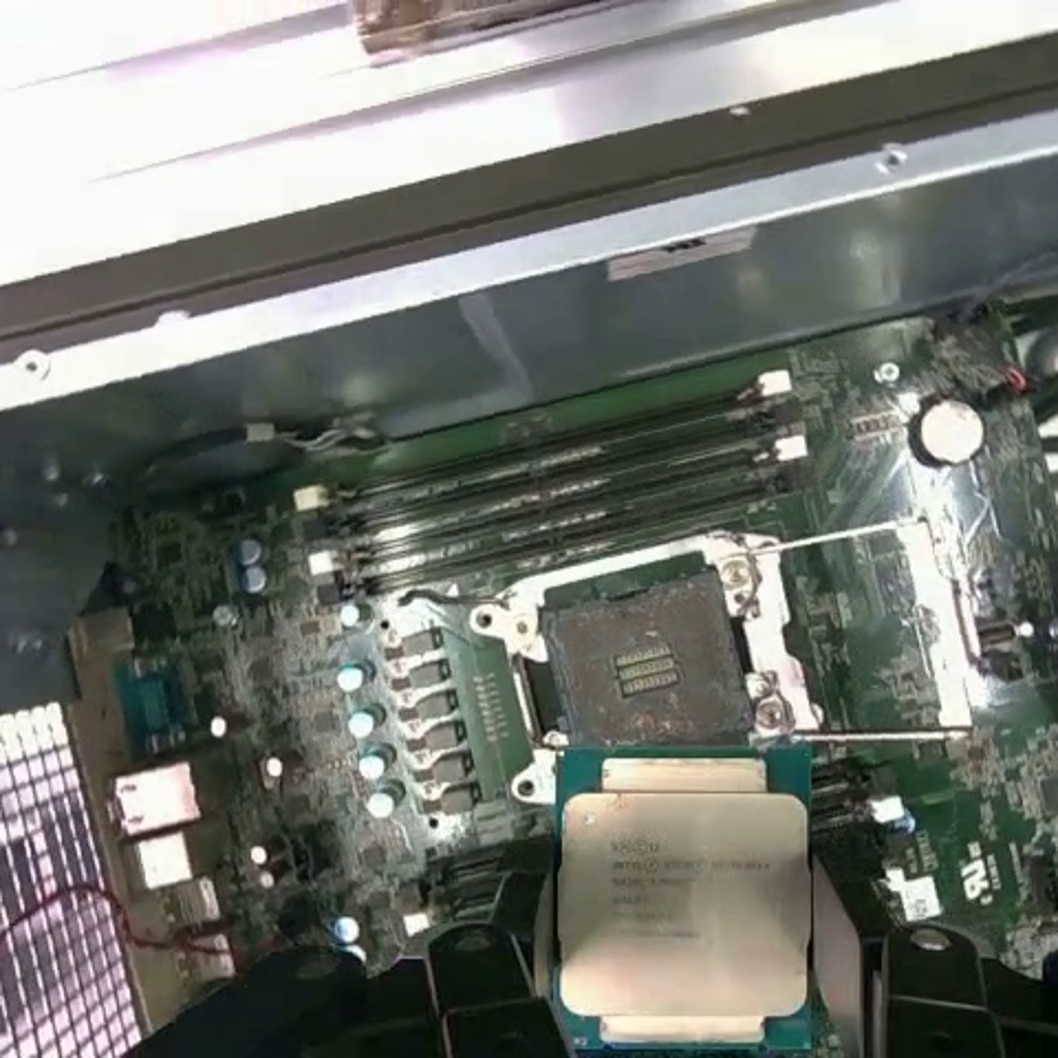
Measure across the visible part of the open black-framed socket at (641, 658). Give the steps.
True size ~ 8.8 cm
Opposite edges: (522, 688), (787, 623)
Size in the image = sqrt((787 - 522)**2 + (688 - 623)**2) = 273 px
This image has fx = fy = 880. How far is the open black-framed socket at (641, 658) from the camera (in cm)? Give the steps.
Distance from the camera = focal length * true size / size in the image = 880 * 8.8 / 273 = 28.4 cm
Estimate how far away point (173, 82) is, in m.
0.31
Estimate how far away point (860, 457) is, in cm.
28.6
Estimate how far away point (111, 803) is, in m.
0.25
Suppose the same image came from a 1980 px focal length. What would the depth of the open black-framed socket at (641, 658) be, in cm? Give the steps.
Distance from the camera = focal length * true size / size in the image = 1980 * 8.8 / 273 = 63.8 cm
